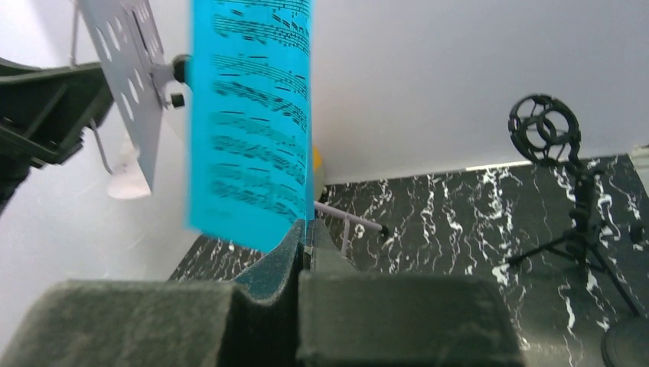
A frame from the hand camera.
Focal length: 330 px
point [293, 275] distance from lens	8.3 cm
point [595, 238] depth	47.5 cm
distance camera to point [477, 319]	3.1 cm
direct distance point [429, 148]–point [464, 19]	29.9 cm
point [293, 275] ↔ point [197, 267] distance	95.3 cm
